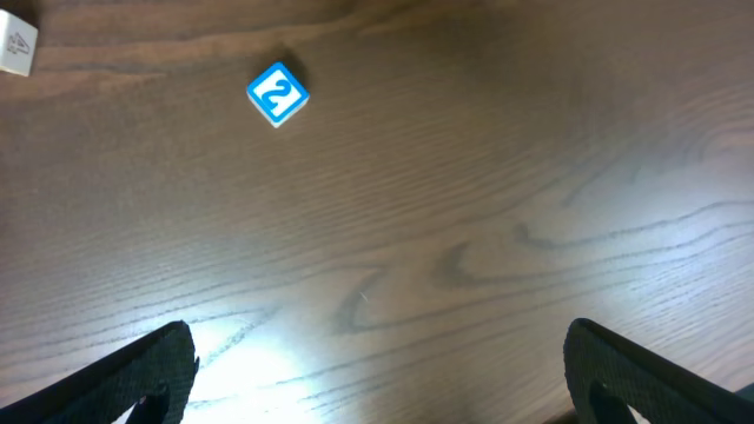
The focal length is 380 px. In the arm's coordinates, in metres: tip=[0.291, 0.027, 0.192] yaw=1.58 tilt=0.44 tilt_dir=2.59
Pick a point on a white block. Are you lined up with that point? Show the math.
White block: pixel (25, 42)
Going straight down, the gripper lands at: (309, 241)
Error right in the image ≈ -0.172 m
Error up in the image ≈ 0.128 m
Image right, in the arm's axes = (cos(yaw), sin(yaw)) = (cos(1.58), sin(1.58)) = (-0.009, 1.000)
Image up, in the arm's axes = (-sin(yaw), cos(yaw)) = (-1.000, -0.009)
Move = error right × image right + error up × image up = -0.172 × (-0.009, 1.000) + 0.128 × (-1.000, -0.009) = (-0.126, -0.173) m
Target = tip + move = (0.291, 0.027) + (-0.126, -0.173) = (0.165, -0.146) m
Length of the move = √((-0.126)² + (-0.173)²) = 0.214 m
Lined up (within 0.02 m)? 0.214 ≥ 0.02, so no
